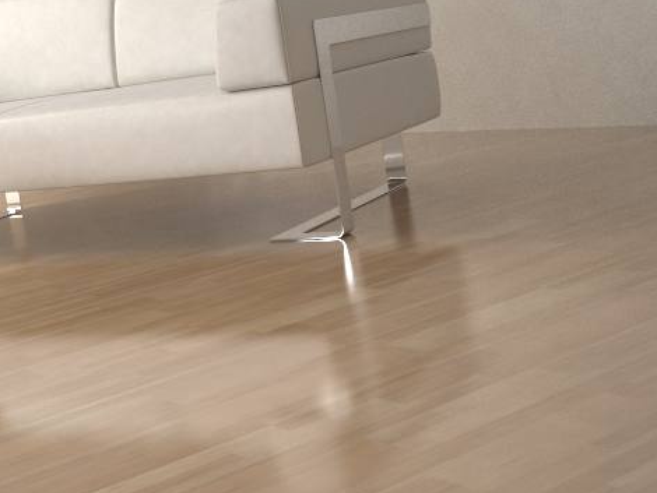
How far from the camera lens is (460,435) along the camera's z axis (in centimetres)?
147

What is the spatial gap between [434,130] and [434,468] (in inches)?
141

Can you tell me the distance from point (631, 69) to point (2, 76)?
2047 mm

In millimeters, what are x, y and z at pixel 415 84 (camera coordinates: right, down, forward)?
(232, -435, 3289)

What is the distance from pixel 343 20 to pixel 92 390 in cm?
134

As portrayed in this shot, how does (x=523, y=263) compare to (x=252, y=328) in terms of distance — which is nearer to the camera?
(x=252, y=328)

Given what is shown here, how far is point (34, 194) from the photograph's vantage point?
467 cm

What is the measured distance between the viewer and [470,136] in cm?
453

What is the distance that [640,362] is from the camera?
5.45ft

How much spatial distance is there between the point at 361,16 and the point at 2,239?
1329mm

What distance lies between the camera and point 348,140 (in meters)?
2.89

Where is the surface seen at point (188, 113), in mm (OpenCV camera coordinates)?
(-320, -303, 2768)

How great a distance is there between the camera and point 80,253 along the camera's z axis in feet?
10.3

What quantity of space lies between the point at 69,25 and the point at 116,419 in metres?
2.18

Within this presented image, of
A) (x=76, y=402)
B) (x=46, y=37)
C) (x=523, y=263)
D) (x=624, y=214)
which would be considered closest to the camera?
(x=76, y=402)

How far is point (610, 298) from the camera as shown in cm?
200

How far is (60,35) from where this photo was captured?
11.9 feet

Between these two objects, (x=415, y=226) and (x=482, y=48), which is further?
(x=482, y=48)

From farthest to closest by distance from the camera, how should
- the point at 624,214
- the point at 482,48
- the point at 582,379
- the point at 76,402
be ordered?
the point at 482,48
the point at 624,214
the point at 76,402
the point at 582,379

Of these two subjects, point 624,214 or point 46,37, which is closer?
point 624,214

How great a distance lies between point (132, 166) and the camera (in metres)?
2.87

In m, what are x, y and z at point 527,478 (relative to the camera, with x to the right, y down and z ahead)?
(0.20, 0.24, 1.32)

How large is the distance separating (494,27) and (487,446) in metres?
3.28
